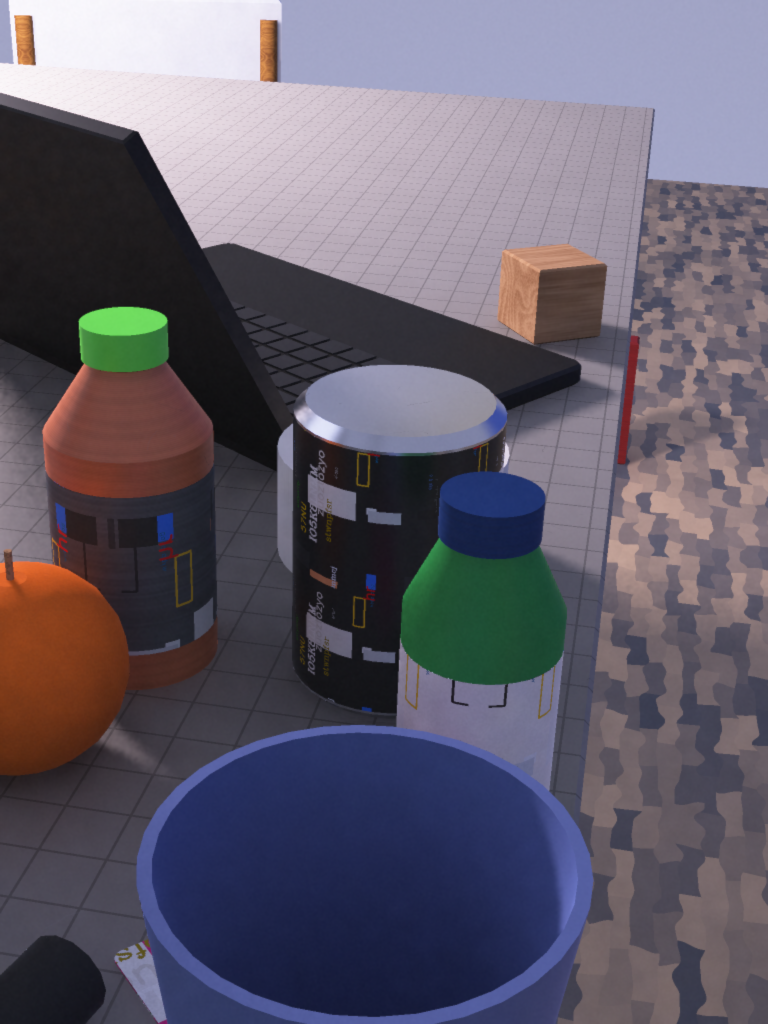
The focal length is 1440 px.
How far away does the cube @ (551, 293) sit from the point where this was shot? 86.2 cm
How far away does the bottle @ (137, 494) sit from the point where this was shot? 49.1 cm
How far away does the can @ (374, 514) sit from the point where this was shot? 47.5 cm
How far away does the point at (369, 350) sit from the point where this was shot? 82.1 cm
How far away does the point at (382, 841) sit from the point where this was shot? 33.2 cm
How far away does the point at (382, 974) sit from the point where this was shot? 34.4 cm
Estimate how far from the lens the point at (243, 24) is. 227.4 cm
What's the as-the-crow-flies distance from the point at (369, 350) to the cube @ (551, 293)? 12.2 cm
